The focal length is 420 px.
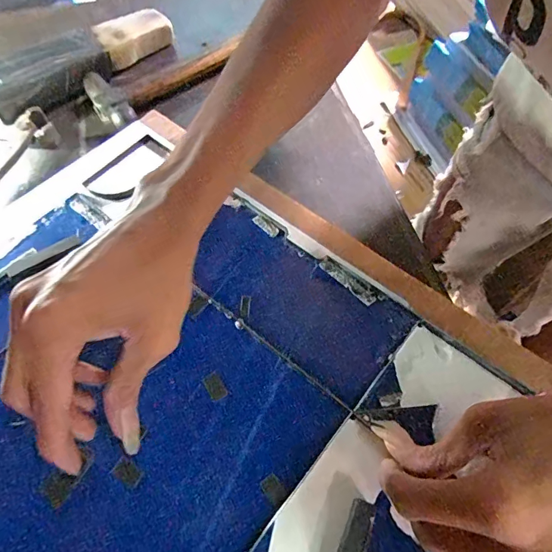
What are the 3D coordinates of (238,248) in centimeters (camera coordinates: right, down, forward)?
(-2.9, -2.1, 32.0)

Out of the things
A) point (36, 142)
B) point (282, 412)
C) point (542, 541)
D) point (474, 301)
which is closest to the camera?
point (542, 541)

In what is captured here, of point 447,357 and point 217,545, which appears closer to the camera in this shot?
point 217,545

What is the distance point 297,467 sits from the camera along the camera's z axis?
0.796 feet

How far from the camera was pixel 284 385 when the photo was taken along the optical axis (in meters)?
0.27

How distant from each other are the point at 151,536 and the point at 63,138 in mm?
355

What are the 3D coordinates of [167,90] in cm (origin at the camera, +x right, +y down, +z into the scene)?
(-11.1, -19.0, 42.8)

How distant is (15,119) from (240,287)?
0.941 feet

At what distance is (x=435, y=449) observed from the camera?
22.3 cm

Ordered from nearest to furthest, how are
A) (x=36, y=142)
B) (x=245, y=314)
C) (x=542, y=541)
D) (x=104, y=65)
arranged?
(x=542, y=541) < (x=245, y=314) < (x=36, y=142) < (x=104, y=65)

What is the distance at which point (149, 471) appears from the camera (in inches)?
9.62

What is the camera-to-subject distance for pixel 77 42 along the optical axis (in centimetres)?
42.6

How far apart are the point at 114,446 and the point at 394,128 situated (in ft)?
4.27

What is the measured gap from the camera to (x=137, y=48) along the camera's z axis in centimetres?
45.6

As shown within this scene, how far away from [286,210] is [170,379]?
157 millimetres

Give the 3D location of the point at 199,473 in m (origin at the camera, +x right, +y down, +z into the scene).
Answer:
(-0.045, 0.115, 0.244)

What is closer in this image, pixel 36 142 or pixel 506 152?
pixel 36 142

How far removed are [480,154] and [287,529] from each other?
0.48 m

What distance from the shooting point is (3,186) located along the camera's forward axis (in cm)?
36.4

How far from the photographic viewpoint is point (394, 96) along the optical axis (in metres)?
1.34

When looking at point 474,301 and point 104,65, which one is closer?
point 104,65

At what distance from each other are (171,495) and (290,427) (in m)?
0.08

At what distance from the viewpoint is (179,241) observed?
0.750ft
